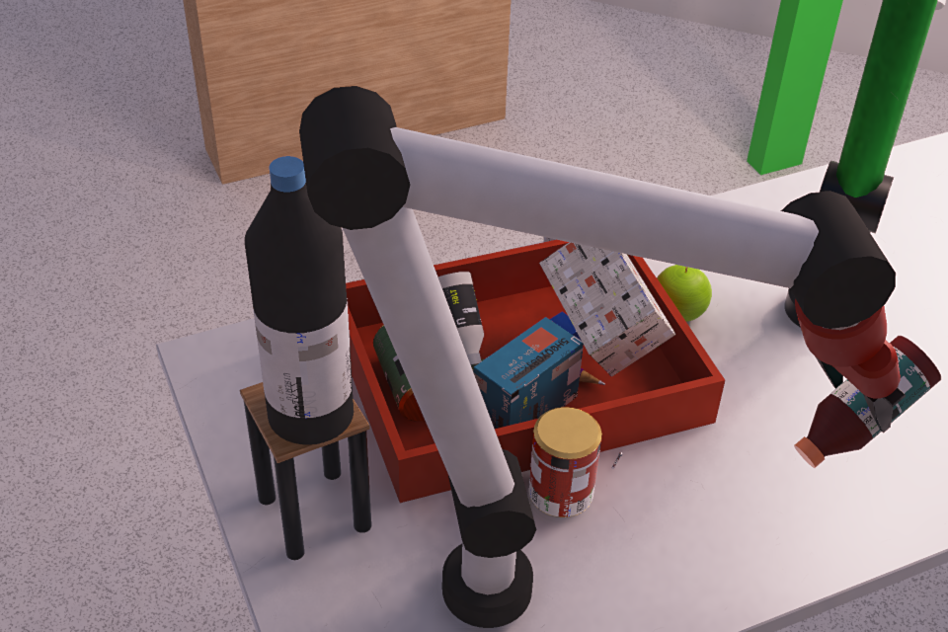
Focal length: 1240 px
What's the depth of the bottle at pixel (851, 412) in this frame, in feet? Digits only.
3.9

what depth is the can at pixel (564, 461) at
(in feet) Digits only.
4.4

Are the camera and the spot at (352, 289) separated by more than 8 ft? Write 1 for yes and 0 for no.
0

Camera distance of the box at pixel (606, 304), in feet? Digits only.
4.8

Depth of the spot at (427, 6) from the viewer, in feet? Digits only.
10.1

